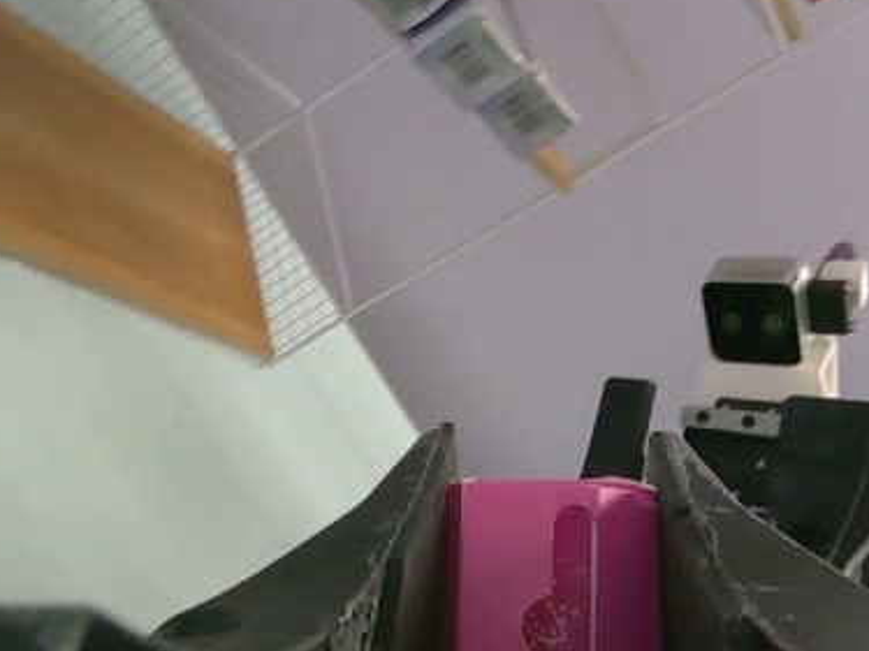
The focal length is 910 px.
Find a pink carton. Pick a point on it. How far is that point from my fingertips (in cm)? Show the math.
Where the fingertips would meet: at (553, 450), depth ≈ 14.9 cm
Pink carton: at (559, 649), depth ≈ 11.0 cm
Forward = object depth − fingertip depth = 11.0 − 14.9 = -3.9 cm
Right of the fingertips ≈ 0.1 cm
Down from the fingertips ≈ 2.0 cm
Distance = √(forward² + right² + down²) = √((-3.9)² + 0.1² + 2.0²) = 4.4 cm
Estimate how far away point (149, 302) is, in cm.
53.7
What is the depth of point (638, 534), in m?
0.12
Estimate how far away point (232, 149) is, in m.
0.73
